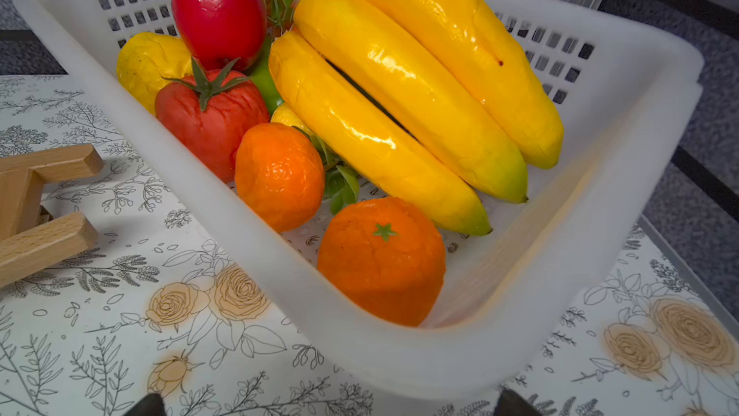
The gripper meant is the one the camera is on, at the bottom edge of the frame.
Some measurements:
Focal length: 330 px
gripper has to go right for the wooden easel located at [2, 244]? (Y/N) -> N
